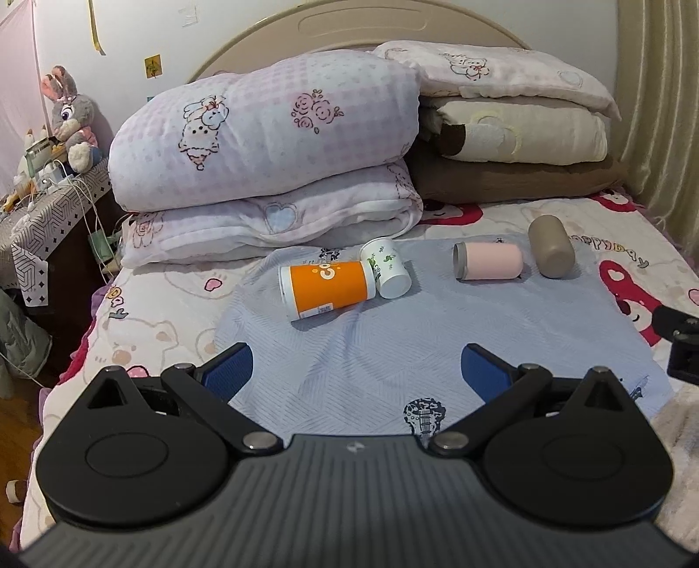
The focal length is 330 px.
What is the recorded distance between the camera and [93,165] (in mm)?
923

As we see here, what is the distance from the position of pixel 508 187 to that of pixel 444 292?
0.374m

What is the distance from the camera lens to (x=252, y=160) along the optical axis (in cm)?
51.9

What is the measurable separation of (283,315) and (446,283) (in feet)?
0.877

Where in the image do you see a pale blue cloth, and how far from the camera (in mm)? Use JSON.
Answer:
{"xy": [371, 350], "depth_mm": 436}

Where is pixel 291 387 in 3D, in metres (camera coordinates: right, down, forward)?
(-0.080, 0.149, 0.397)

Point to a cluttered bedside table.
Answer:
[47, 206]

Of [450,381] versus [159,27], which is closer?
[450,381]

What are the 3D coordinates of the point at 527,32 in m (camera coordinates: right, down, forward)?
(0.625, -0.861, 0.805)

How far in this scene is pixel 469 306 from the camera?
1.569 ft

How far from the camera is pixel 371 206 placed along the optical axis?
0.594m

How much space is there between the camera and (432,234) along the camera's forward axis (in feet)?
2.151

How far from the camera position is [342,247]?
0.643m

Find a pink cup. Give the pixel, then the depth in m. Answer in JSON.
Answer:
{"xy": [489, 261], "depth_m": 0.484}

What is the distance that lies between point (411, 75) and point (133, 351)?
2.265 ft

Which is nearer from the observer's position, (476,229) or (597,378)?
(597,378)

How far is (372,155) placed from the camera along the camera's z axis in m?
0.562

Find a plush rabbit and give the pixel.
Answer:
(69,118)

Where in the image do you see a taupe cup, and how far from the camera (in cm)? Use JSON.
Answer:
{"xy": [551, 247], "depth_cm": 47.4}

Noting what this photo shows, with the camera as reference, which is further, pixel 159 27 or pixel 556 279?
pixel 159 27

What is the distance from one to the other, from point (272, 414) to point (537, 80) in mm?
831

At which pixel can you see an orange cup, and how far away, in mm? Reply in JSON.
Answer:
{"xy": [325, 289], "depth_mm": 460}

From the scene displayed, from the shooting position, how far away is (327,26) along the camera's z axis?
798mm
